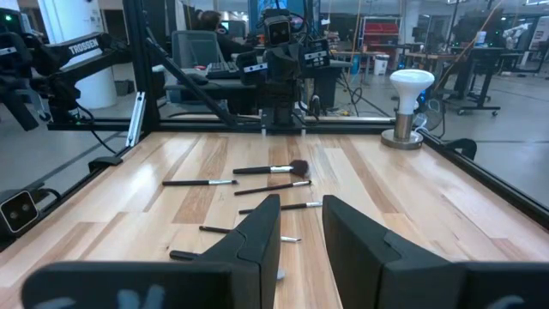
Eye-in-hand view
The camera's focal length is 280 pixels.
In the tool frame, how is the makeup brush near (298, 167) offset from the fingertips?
Right by 3.3 cm / down by 15.5 cm / forward by 40.2 cm
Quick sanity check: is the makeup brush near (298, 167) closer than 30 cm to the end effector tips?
Nope
